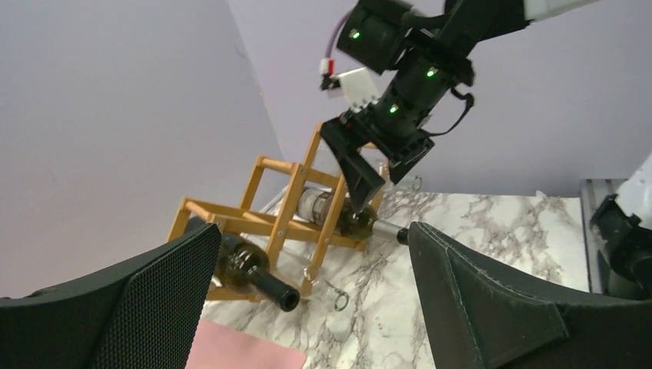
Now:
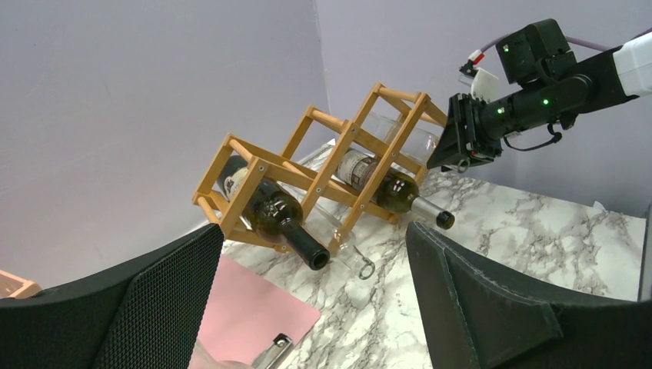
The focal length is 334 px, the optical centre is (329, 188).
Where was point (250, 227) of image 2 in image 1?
[219, 284]
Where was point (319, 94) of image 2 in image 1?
[269, 143]
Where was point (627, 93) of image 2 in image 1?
moved
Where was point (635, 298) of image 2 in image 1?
[585, 271]
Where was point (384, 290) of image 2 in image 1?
[363, 317]
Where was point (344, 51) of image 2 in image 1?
[285, 98]
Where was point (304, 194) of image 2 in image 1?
[268, 240]
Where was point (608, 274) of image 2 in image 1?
[559, 254]
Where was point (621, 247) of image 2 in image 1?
[565, 227]
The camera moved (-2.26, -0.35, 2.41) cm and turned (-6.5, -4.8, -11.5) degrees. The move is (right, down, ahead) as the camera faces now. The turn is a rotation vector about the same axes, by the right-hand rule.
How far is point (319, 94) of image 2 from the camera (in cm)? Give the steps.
Match in image 1: (269, 143)
Lens distortion: small
Without the rotation = (269, 143) rotated by (6.5, 4.8, 11.5) degrees = (310, 96)
Shift in x = 310 - 319 = -9 px, too small to triangulate
Depth ~ 93.5 cm
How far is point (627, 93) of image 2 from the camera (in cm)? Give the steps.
Match in image 1: it moved, so can't triangulate
Depth ~ 33.5 cm
